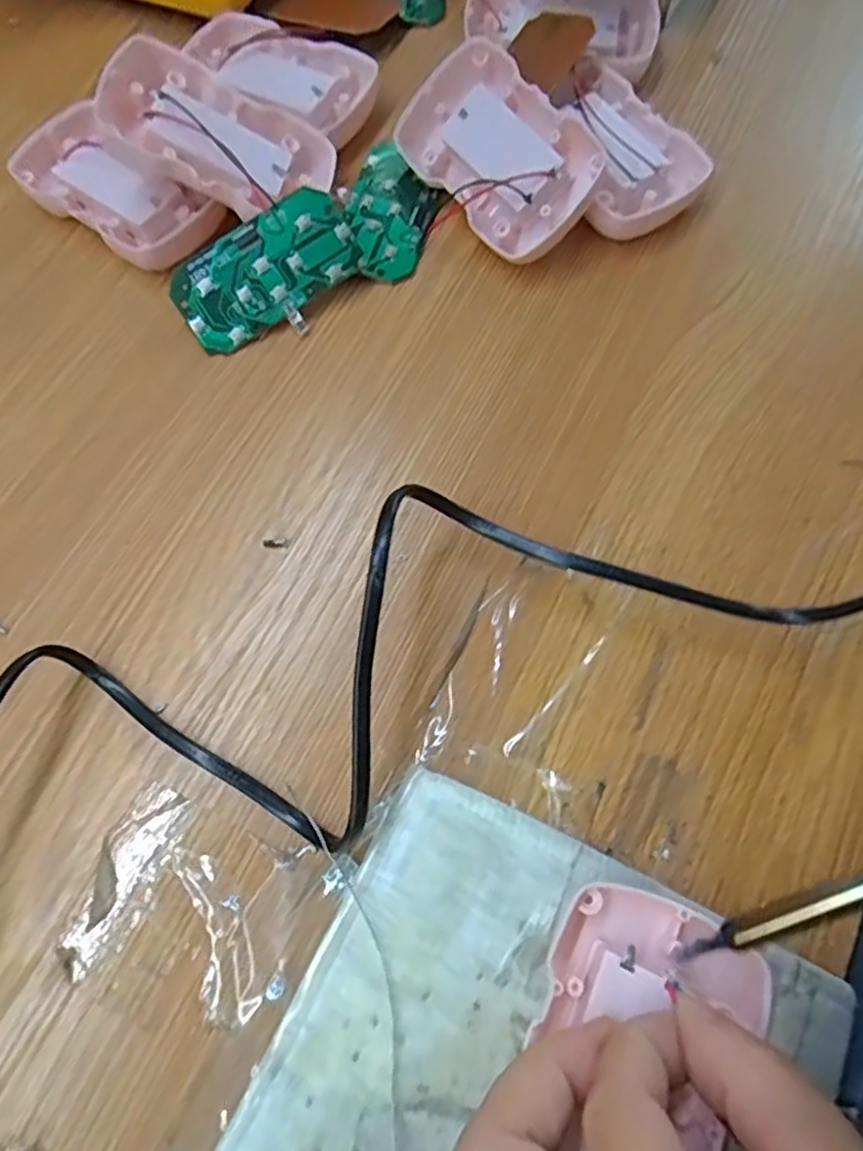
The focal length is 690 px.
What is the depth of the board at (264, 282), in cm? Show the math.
Opposite edges: (185, 324), (349, 226)
Actual size ~ 7.6 cm
Size in pixels = sqrt((349 - 185)**2 + (324 - 226)**2) = 191 px
Depth = focal length * actual size / size in pixels = 690 * 7.6 / 191 = 27.5 cm
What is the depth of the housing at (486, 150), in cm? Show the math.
Opposite edges: (426, 78), (574, 225)
Actual size ~ 8.6 cm
Size in pixels = sqrt((574 - 426)**2 + (225 - 78)**2) = 209 px
Depth = focal length * actual size / size in pixels = 690 * 8.6 / 209 = 28.4 cm
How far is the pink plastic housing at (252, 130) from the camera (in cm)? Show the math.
Opposite edges: (110, 57), (329, 191)
Actual size ~ 10.3 cm
Size in pixels = sqrt((329 - 110)**2 + (191 - 57)**2) = 257 px
Depth = focal length * actual size / size in pixels = 690 * 10.3 / 257 = 27.7 cm
